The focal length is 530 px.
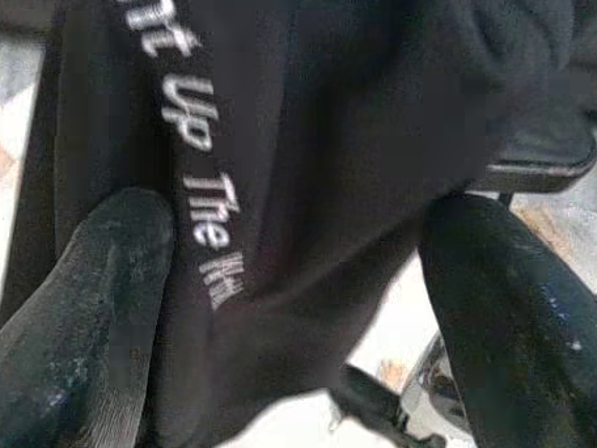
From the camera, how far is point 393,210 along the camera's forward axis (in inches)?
3.86

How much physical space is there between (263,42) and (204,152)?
2.3 centimetres

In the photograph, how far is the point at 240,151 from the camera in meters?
0.094

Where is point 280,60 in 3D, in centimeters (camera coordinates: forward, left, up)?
(8.5, 0.3, 2.7)

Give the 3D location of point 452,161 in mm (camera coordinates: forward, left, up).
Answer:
(90, -26, 10)

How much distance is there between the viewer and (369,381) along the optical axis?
0.804 meters

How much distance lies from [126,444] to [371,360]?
0.807 metres

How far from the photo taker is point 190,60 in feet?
0.269

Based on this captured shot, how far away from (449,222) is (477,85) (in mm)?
23

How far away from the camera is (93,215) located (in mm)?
82

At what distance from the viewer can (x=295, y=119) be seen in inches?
3.72

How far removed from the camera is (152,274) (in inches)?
3.14

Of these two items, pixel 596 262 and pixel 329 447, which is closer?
pixel 329 447

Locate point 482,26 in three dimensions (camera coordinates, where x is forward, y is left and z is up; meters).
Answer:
(0.077, -0.027, 0.029)

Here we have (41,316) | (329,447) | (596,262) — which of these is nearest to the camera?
(41,316)

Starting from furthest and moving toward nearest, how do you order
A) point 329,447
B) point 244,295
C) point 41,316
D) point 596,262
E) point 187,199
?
point 596,262 → point 329,447 → point 244,295 → point 187,199 → point 41,316

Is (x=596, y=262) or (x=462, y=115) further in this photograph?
(x=596, y=262)

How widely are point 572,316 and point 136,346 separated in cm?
5.6

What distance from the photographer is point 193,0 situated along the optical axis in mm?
75

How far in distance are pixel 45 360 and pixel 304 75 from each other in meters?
0.060

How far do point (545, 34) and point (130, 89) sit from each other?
67 mm

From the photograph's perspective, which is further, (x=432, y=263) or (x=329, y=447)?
(x=329, y=447)

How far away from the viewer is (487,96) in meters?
0.080
